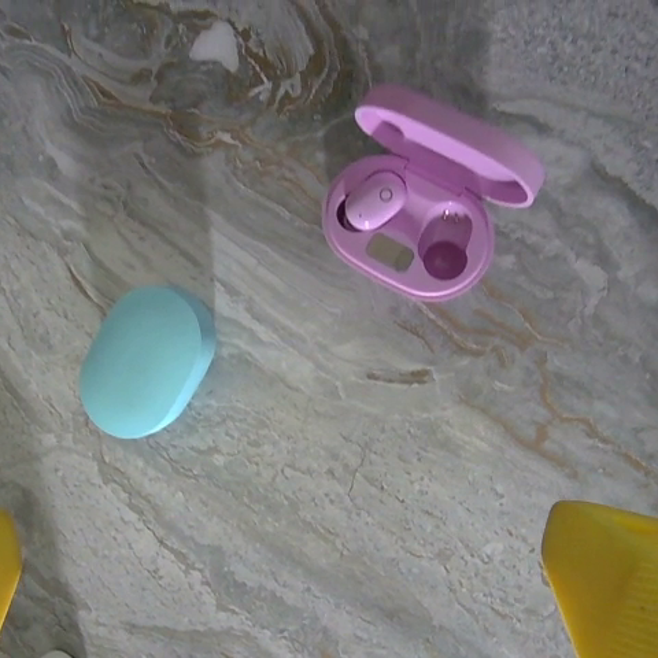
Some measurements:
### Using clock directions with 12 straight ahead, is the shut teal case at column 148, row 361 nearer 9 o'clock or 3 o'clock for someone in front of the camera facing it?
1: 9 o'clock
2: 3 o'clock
2

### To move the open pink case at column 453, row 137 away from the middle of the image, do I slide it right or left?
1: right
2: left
1

